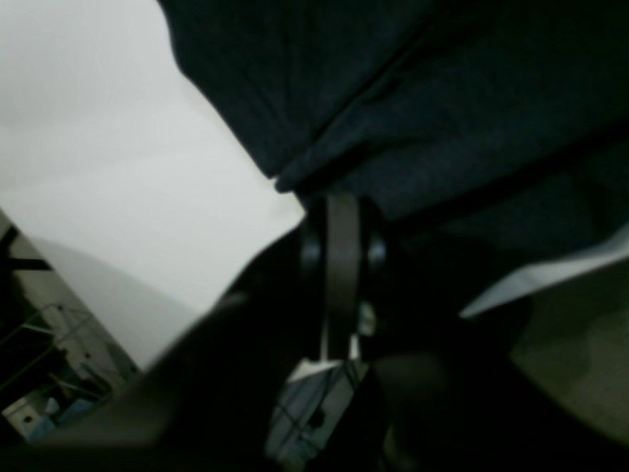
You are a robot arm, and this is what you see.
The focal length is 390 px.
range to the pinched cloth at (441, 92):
12.3 centimetres.
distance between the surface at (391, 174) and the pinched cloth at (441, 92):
3.1 centimetres.
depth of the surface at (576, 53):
10.1 centimetres.
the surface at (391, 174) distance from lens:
13.7 centimetres.
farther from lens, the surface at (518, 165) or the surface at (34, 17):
The surface at (34, 17).
